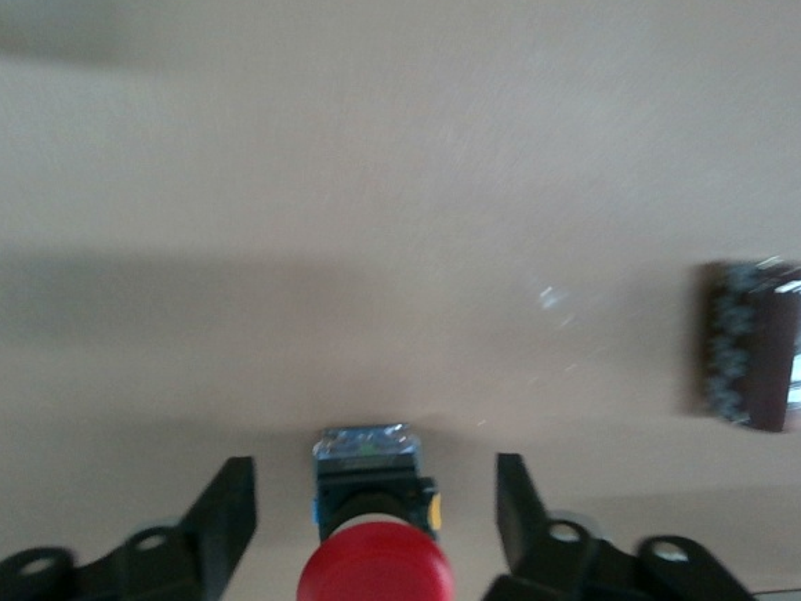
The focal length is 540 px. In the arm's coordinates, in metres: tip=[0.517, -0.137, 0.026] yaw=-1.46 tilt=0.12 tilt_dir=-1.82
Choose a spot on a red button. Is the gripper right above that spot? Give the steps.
Red button: at (376, 565)
Going straight down, the gripper lands at: (376, 477)
Gap right in the image ≈ -0.002 m
Gap up in the image ≈ -0.001 m
Image right, in the arm's axes = (cos(yaw), sin(yaw)) = (cos(-1.46), sin(-1.46)) = (0.111, -0.994)
Image up, in the arm's axes = (-sin(yaw), cos(yaw)) = (0.994, 0.111)
Move = gap right × image right + gap up × image up = -0.002 × (0.111, -0.994) + (-0.001) × (0.994, 0.111) = (-0.001, 0.002) m
Goal = tip + move = (0.517, -0.137) + (-0.001, 0.002) = (0.516, -0.135) m
Distance to move = √((-0.001)² + 0.002²) = 0.002 m
Lined up (within 0.02 m)? 0.002 < 0.02, so yes
